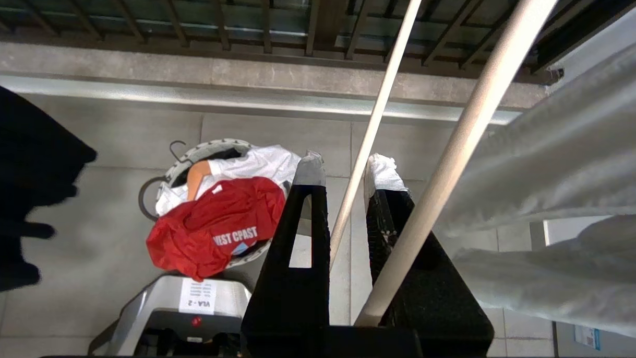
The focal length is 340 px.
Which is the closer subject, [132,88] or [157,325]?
[157,325]

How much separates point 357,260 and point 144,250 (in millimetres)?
771

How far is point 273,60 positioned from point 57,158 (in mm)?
642

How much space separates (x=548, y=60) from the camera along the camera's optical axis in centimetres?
104.9

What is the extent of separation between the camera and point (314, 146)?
1324 millimetres

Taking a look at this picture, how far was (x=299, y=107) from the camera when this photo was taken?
127.6 centimetres

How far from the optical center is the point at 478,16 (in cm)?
91.3

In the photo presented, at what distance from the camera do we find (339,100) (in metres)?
1.226

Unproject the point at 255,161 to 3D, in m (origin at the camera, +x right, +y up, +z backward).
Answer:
(-0.174, 0.049, -0.957)

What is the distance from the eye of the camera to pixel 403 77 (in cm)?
111.5

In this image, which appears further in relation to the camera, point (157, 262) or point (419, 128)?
point (419, 128)

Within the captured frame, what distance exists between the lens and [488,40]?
976 mm

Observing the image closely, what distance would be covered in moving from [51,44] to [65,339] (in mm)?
968

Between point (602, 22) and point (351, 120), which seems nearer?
point (602, 22)

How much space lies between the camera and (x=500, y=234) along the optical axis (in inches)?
51.69

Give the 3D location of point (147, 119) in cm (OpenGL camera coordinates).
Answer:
(-64.7, 22.6, -128.2)

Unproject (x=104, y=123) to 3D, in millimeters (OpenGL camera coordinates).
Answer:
(-803, 211, -1268)

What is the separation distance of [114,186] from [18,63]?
0.468m

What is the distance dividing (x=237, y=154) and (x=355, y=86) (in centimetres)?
43.9

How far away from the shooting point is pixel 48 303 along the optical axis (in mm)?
1161

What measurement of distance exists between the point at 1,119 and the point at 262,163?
1.795 feet
